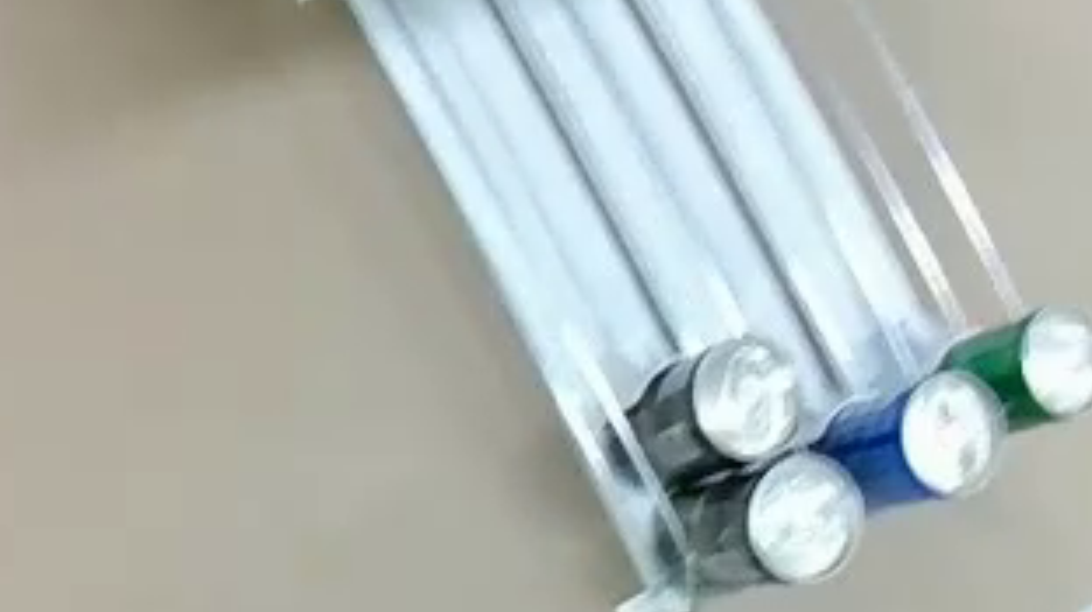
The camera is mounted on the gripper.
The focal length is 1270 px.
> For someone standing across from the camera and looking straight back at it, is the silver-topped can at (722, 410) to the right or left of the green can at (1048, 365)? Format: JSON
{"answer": "right"}
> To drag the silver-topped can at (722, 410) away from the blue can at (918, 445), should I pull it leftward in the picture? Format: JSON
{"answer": "yes"}
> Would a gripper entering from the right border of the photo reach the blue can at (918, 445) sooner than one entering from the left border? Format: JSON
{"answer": "yes"}
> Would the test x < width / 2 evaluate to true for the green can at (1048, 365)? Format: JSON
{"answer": "no"}
